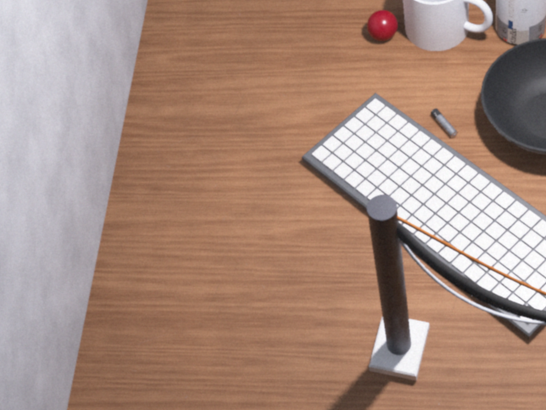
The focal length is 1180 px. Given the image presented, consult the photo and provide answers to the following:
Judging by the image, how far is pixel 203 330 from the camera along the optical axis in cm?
134.5

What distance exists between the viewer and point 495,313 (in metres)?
1.158

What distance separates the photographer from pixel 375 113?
1.454m

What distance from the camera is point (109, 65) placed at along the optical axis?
1.467 meters

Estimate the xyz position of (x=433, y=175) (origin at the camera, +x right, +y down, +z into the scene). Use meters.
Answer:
(0.191, -0.035, 1.396)

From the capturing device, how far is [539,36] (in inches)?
58.63

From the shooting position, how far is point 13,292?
1.164 meters

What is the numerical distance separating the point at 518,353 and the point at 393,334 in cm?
14.7

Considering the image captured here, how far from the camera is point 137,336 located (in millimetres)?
1353

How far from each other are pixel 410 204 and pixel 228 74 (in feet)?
1.064

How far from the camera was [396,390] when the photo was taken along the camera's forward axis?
1.272m

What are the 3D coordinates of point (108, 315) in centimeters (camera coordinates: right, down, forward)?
(-19.1, 12.8, 137.4)

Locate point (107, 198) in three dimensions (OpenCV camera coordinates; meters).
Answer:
(-0.205, -0.008, 1.458)

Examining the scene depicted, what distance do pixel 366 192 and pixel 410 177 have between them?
55mm

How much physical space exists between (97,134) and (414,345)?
0.457 meters

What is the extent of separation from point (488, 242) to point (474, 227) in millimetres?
25

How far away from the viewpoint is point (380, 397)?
1270 mm
